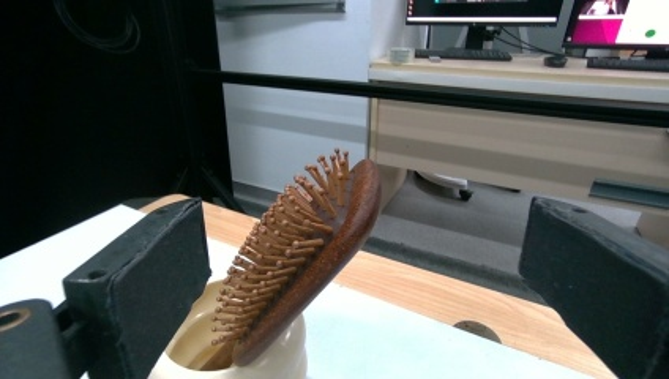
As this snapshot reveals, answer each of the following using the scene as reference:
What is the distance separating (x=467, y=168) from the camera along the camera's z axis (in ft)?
4.307

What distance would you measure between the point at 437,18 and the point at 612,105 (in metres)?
0.904

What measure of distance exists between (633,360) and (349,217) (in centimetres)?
9.7

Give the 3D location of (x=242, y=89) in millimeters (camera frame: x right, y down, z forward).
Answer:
(-427, -468, 1602)

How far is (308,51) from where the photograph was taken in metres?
1.363

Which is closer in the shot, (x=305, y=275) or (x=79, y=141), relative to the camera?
(x=305, y=275)

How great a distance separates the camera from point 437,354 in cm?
30.9

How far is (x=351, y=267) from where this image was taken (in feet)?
1.461

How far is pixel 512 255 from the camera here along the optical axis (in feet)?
4.715

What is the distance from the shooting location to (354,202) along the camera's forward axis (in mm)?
150

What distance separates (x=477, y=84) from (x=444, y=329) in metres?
0.988

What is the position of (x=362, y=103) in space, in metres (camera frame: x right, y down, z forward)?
(0.115, -0.344, 1.377)

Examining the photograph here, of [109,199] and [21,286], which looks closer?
[21,286]

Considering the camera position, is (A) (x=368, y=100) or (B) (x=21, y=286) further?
(A) (x=368, y=100)

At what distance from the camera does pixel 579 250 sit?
0.249ft

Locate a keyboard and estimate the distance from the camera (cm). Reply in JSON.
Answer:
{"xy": [463, 54], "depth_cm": 136.6}

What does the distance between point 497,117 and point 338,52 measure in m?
0.628

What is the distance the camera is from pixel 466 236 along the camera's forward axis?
5.106 ft
